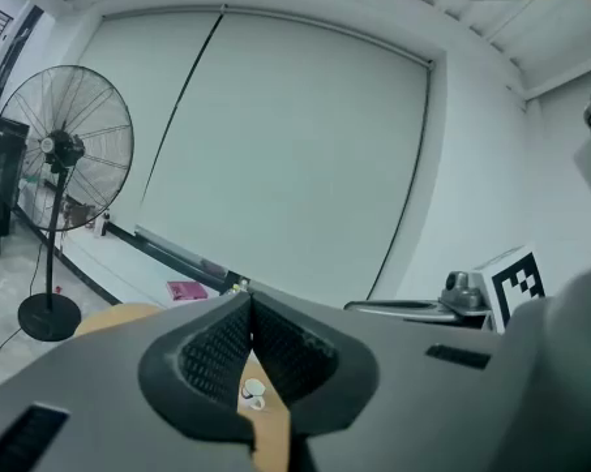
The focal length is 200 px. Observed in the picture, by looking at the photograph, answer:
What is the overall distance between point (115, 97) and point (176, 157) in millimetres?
641

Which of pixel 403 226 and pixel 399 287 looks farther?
pixel 403 226

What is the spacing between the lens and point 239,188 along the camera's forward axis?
117.7cm

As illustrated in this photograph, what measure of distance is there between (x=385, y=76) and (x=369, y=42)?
12.80 inches

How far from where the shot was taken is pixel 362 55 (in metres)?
1.091

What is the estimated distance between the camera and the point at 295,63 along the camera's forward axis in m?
1.067

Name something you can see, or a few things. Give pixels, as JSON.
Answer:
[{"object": "white container", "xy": [251, 393]}]

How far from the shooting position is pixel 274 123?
1.129 m

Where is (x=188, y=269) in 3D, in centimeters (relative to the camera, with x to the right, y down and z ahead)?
(-79.8, 27.9, 136.8)

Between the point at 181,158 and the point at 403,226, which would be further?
the point at 403,226

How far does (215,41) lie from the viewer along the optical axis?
974mm

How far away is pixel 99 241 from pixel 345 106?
2.061 metres

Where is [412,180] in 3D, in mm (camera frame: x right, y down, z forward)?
(806, -343, 1256)

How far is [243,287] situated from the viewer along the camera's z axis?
1.189 meters

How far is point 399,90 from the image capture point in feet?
3.785

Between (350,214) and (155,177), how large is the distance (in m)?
1.353

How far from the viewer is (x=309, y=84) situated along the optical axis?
1103mm
